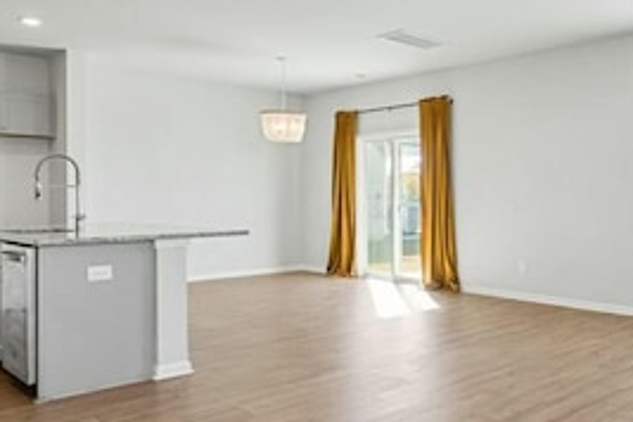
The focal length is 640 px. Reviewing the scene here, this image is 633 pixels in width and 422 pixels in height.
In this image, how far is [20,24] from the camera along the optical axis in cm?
670

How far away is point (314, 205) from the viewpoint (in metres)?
10.0

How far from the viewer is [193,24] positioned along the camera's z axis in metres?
6.25

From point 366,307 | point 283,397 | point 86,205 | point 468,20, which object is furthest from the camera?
point 86,205

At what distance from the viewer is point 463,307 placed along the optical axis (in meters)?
6.50

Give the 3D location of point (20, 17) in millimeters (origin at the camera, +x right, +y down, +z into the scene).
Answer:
(-2471, -1716, 6424)

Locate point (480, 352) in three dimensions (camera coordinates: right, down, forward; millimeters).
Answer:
(1220, 1041, 4595)

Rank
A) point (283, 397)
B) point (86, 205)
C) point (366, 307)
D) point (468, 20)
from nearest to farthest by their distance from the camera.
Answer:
point (283, 397), point (468, 20), point (366, 307), point (86, 205)

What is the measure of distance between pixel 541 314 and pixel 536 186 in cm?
143

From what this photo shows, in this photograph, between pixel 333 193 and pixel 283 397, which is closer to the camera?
pixel 283 397

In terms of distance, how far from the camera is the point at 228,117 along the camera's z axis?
9501 mm

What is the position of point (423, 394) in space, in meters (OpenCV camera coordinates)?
(0.64, 1.07, 3.73)

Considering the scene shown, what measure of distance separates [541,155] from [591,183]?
701 millimetres

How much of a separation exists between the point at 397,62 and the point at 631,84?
2.85m

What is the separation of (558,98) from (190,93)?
16.5 feet

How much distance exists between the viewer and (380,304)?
22.4 feet

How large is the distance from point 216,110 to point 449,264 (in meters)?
3.98

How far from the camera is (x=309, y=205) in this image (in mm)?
10137

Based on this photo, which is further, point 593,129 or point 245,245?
point 245,245

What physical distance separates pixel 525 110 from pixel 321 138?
3880 mm

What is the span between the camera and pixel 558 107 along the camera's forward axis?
20.5 ft

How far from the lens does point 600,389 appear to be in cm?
352

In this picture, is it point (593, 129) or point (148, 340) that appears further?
point (593, 129)
